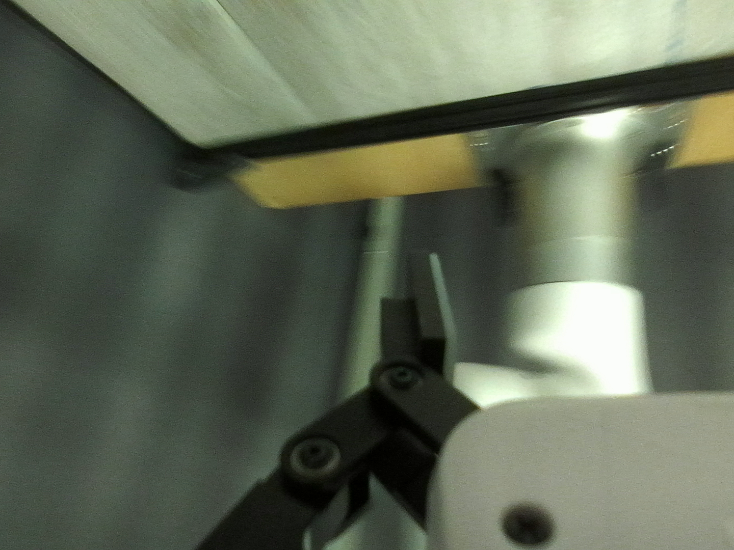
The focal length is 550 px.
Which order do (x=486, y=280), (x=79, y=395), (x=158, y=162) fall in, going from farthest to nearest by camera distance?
(x=486, y=280) → (x=158, y=162) → (x=79, y=395)

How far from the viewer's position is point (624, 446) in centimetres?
7.4

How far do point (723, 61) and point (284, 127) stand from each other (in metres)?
0.383

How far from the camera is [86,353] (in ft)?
1.669

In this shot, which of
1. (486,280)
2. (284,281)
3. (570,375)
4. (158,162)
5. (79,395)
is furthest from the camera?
(486,280)

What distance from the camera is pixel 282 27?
1.369 feet

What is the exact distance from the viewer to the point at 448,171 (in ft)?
2.056

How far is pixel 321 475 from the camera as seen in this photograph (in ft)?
0.305

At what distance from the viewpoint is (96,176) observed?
1.729 ft

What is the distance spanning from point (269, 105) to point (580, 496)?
50.3cm

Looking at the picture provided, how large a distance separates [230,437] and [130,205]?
26.8cm

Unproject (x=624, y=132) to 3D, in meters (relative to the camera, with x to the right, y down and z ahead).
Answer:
(0.224, -0.125, 0.478)

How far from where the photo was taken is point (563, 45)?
418 millimetres

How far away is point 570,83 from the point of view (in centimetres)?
46.3

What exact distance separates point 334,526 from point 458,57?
0.414 metres

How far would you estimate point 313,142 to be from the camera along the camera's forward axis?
1.873 feet

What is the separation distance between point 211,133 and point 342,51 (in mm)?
199

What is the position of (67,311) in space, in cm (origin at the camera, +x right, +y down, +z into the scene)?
(-27.1, 3.4, 50.0)

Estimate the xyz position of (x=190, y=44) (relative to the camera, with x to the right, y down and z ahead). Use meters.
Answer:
(-0.142, -0.186, 0.443)

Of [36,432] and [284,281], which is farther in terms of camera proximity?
[284,281]

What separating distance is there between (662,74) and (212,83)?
381mm

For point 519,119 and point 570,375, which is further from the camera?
point 519,119

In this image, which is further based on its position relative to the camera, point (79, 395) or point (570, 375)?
point (79, 395)
